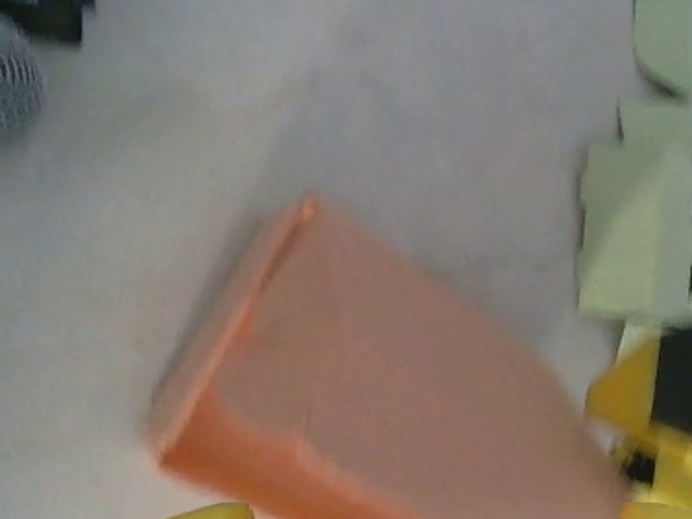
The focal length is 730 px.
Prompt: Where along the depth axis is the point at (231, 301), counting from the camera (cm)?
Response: Approx. 28.6cm

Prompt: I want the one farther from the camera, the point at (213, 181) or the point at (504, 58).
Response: The point at (504, 58)

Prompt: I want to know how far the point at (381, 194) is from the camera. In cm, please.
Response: Approx. 34.5cm

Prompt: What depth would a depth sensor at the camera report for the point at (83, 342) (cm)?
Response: Approx. 28.5cm

